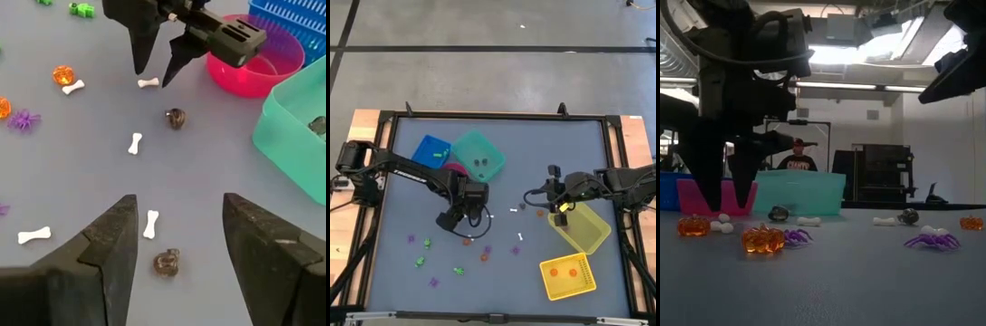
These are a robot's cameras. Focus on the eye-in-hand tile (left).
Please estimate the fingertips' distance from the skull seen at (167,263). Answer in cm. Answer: 13 cm
